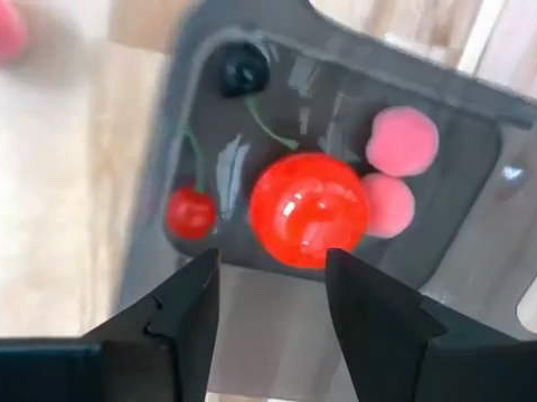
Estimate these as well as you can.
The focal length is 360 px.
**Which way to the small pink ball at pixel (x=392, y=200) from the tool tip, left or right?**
The small pink ball at pixel (x=392, y=200)? right.

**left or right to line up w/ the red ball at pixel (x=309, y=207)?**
The answer is right.

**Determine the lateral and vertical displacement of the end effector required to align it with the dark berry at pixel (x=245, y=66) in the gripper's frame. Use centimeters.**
Move the gripper 1.1 cm left and 5.8 cm up.

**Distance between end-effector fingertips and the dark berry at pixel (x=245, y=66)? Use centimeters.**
approx 8.9 cm

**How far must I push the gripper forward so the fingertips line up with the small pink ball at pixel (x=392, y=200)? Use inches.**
Approximately 2.8 in.

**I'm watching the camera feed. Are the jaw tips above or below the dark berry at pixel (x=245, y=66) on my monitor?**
In the frame, the jaw tips are below the dark berry at pixel (x=245, y=66).

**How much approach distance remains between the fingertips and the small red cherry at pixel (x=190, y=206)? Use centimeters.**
Something like 6.6 cm.

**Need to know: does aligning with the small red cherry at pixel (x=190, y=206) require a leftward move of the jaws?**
Yes.

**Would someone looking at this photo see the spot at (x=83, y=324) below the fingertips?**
Yes.

